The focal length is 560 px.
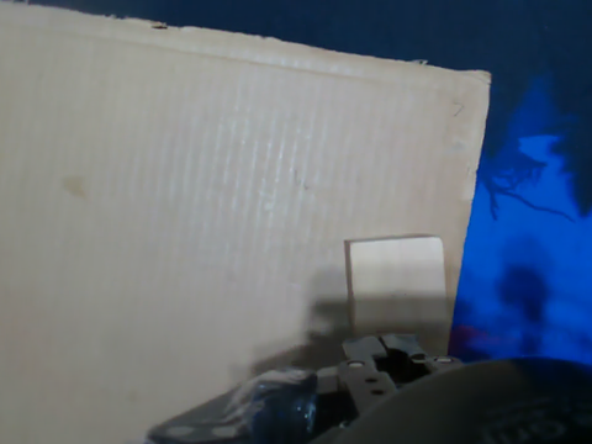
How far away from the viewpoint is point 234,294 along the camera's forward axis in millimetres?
339

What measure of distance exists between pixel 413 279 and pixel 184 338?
0.14 metres

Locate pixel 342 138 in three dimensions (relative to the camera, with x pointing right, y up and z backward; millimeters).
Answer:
(28, 50, -338)

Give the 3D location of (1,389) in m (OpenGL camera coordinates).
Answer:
(-0.180, -0.102, -0.339)

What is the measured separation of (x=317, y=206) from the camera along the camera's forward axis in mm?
339

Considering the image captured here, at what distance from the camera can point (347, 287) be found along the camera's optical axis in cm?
33.9

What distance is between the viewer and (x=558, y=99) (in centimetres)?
34.3

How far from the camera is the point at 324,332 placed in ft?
1.11

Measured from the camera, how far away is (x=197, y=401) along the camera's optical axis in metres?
0.34

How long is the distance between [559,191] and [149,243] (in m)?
0.25

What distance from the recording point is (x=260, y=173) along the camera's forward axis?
1.112 ft

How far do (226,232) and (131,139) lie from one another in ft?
0.26

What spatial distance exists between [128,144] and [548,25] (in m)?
0.26

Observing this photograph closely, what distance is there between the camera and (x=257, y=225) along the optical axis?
33.9 centimetres

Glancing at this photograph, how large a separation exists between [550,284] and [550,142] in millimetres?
86

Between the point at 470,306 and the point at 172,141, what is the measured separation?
0.682 ft

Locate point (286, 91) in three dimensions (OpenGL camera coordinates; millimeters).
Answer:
(-6, 79, -339)

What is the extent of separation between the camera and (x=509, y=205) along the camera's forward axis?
1.127 feet
